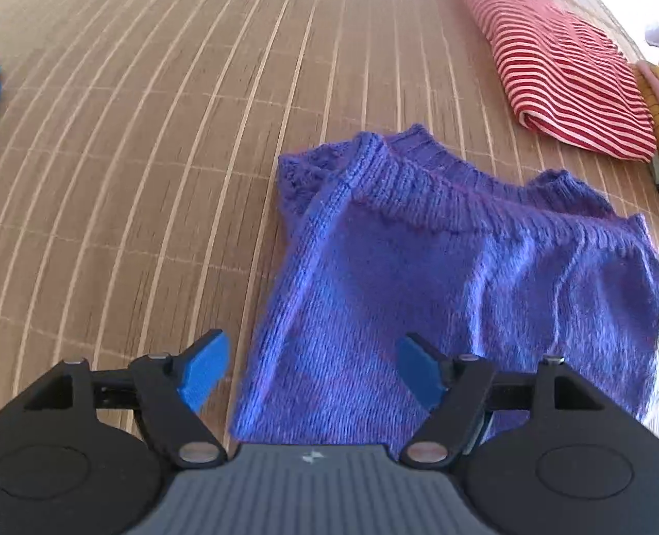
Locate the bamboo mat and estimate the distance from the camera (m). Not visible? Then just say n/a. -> (134,157), 0.228 metres
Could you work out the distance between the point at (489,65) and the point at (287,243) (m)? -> 0.296 metres
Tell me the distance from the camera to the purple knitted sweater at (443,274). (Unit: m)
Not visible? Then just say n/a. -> 0.203 metres
